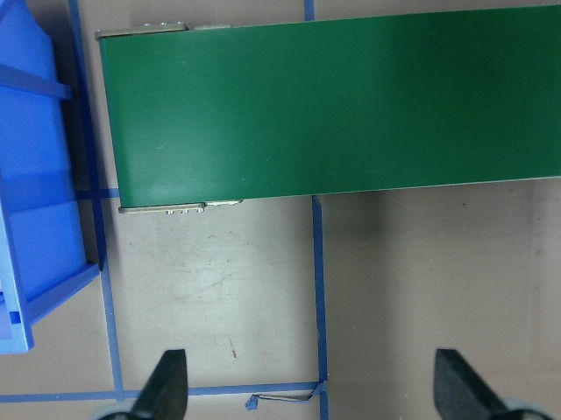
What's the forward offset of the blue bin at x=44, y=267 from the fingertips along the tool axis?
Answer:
The blue bin at x=44, y=267 is 205 mm ahead.
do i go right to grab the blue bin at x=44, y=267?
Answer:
No
